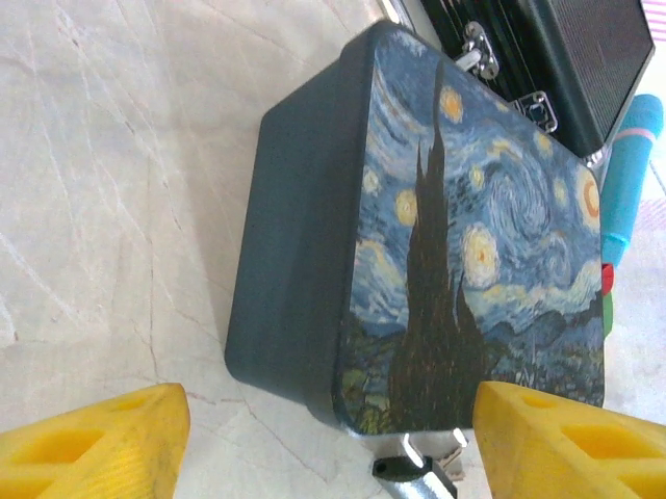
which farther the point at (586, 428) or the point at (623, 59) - The point at (623, 59).
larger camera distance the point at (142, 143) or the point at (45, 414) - The point at (142, 143).
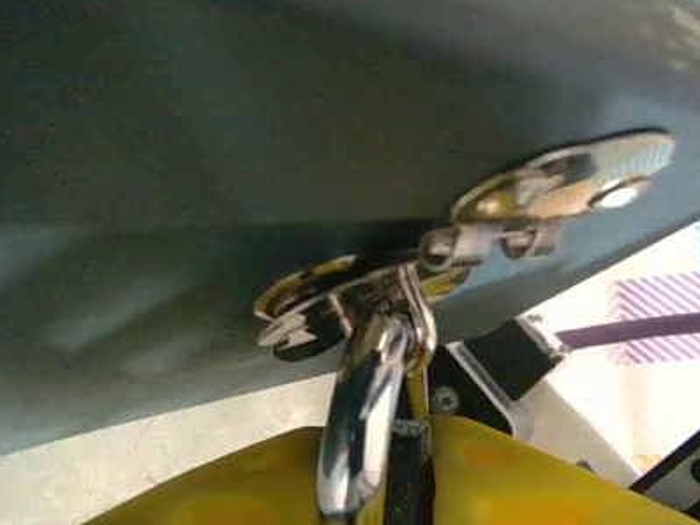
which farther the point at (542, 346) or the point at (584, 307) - The point at (584, 307).
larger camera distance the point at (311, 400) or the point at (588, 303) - The point at (588, 303).
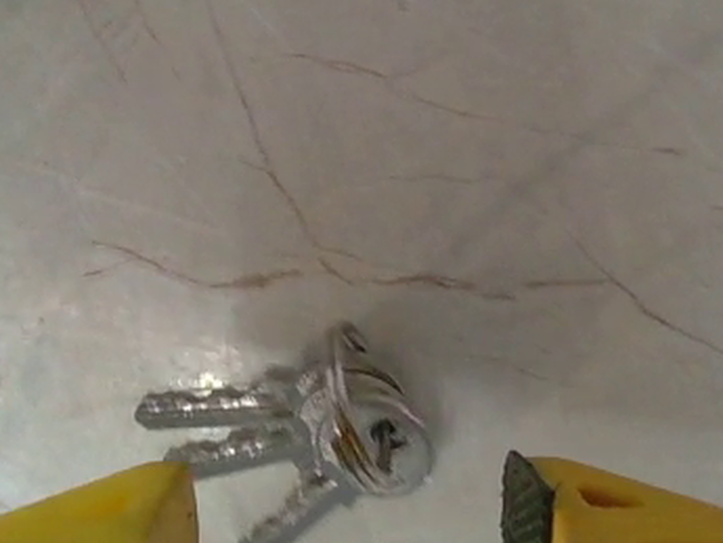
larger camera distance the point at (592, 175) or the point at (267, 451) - The point at (267, 451).
